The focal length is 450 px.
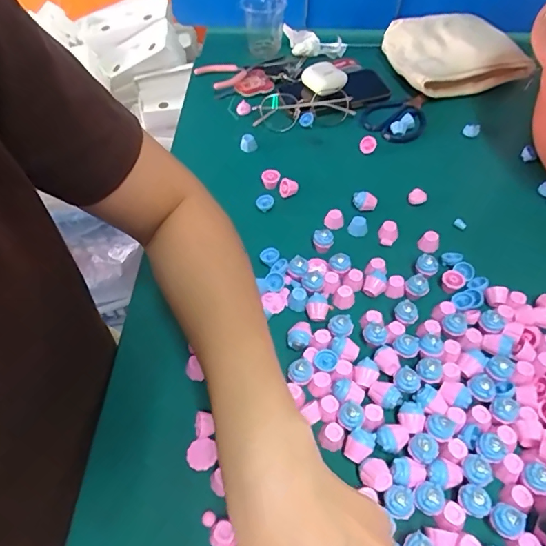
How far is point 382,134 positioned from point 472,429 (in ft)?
1.230

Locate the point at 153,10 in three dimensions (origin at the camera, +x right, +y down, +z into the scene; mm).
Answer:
(-243, -532, 917)

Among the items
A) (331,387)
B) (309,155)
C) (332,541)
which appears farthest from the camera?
(309,155)

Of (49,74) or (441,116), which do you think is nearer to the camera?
(49,74)

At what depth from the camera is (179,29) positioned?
0.901 m

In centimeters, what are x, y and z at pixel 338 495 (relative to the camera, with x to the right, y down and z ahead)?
(3.2, 10.8, 22.0)

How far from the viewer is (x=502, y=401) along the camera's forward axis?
1.130 ft

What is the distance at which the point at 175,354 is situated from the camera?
38.7 cm

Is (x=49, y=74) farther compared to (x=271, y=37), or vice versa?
(x=271, y=37)

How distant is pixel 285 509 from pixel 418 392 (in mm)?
181

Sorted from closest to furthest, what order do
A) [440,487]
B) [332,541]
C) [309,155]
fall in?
[332,541], [440,487], [309,155]

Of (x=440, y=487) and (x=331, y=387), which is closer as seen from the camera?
(x=440, y=487)

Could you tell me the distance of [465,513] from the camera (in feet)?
0.996

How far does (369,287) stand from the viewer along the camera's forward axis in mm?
416

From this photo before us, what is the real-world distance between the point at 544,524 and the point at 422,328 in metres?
0.160

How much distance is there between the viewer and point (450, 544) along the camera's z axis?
0.961 feet

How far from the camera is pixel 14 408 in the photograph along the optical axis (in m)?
0.257

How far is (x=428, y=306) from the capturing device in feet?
1.366

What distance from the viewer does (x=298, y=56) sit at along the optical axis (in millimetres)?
686

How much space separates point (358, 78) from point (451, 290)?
13.97 inches

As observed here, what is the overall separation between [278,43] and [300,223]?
36.2cm

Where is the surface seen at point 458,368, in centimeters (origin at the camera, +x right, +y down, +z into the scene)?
(15.1, 7.8, 36.9)
